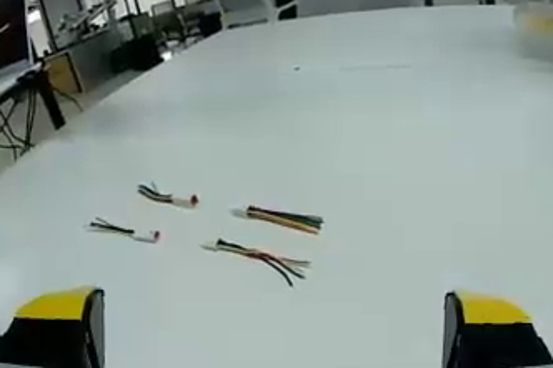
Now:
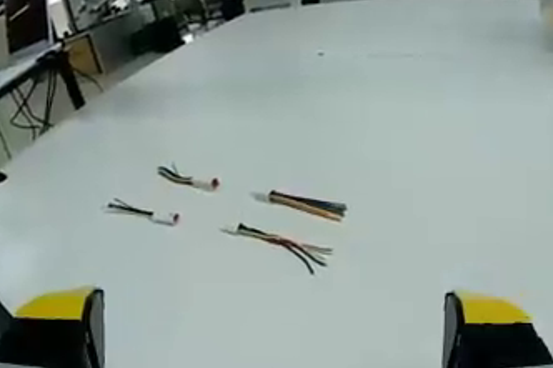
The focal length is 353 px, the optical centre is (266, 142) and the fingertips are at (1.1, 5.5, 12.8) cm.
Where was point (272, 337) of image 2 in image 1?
[255, 349]
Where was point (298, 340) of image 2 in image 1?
[281, 351]
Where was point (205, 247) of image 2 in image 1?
[187, 263]
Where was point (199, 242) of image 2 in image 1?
[180, 258]
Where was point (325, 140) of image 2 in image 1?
[301, 154]
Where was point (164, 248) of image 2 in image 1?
[147, 266]
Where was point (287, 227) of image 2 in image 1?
[265, 241]
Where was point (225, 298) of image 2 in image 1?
[208, 313]
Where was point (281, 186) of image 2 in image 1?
[258, 201]
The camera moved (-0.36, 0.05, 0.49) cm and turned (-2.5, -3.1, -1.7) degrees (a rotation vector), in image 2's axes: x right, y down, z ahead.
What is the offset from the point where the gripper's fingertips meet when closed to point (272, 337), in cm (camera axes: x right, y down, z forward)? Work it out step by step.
Match in image 1: (255, 349)
Lens distortion: too large to triangulate
Estimated depth: about 18.8 cm
Right of the camera: about 0.4 cm
Down from the camera: about 11.6 cm
Offset = (right, down, depth) - fingertips = (0.4, 11.6, 18.8) - (1.1, 5.5, 12.8) = (-0.7, 6.1, 6.0) cm
Between the fingers? no
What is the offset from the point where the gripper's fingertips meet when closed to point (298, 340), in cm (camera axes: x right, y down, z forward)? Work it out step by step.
Match in image 1: (281, 351)
Lens distortion: too large to triangulate
Estimated depth: about 18.2 cm
Right of the camera: about 1.9 cm
Down from the camera: about 11.5 cm
Offset = (right, down, depth) - fingertips = (1.9, 11.5, 18.2) - (1.1, 5.5, 12.8) = (0.8, 6.0, 5.4) cm
Between the fingers? no
